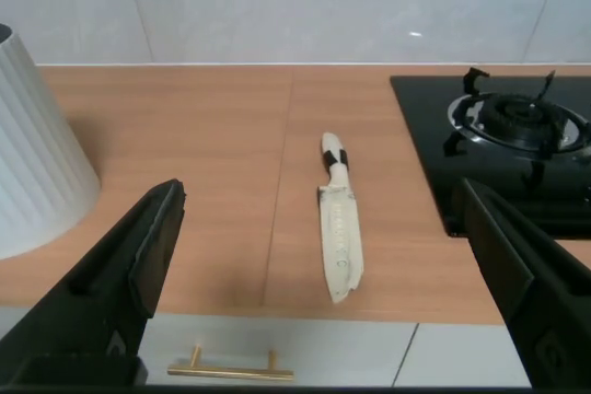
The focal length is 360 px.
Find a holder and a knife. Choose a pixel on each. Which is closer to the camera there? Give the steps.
Holder: at (6, 148), depth ≈ 32.5 cm
Knife: at (338, 223), depth ≈ 38.8 cm
Compare the depths: 32.5 < 38.8
Closer to the camera: holder
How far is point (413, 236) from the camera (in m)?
0.390
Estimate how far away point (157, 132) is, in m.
0.549
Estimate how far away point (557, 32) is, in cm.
75.2
